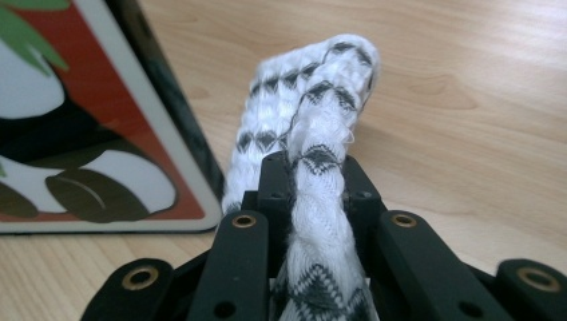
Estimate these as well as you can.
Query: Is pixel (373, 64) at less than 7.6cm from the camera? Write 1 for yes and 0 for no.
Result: 0
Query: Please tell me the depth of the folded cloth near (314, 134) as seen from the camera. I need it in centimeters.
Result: About 8.9cm.
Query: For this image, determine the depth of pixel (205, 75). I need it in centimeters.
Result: About 22.3cm.
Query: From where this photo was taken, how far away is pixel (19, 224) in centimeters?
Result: About 18.1cm.
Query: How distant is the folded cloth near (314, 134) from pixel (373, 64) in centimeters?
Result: About 4.3cm.
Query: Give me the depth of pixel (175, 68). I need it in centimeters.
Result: About 23.5cm.
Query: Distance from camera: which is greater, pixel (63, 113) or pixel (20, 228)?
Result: Pixel (20, 228).
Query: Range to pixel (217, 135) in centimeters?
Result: About 19.5cm.
